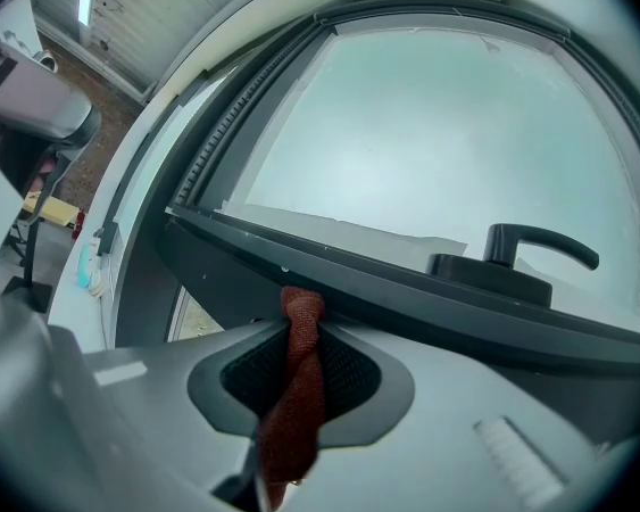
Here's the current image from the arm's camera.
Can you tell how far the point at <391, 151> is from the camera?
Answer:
Maybe 19.1 centimetres.
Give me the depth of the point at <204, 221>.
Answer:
16.6 centimetres or so.
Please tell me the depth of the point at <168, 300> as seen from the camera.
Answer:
I'd say 28.0 centimetres.
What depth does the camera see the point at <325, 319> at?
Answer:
The camera is 10.5 centimetres from the point at <325, 319>.
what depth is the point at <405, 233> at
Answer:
I'd estimate 16.9 centimetres.
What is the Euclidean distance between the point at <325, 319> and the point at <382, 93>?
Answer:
Approximately 35.0 centimetres.
